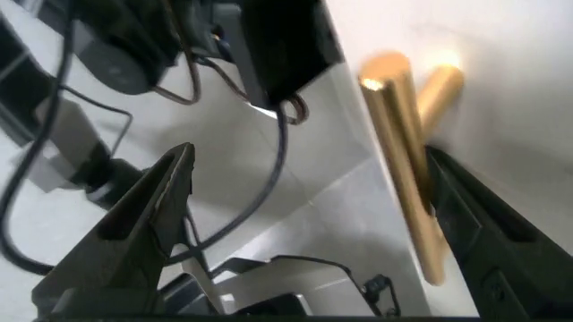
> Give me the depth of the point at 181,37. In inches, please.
Maybe 6.9 in.
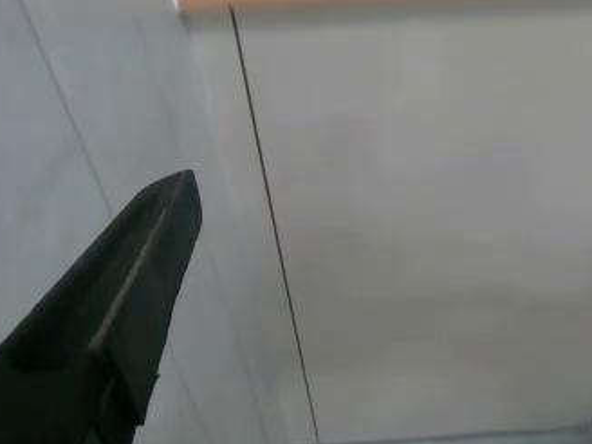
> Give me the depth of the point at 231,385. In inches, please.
Maybe 19.5 in.
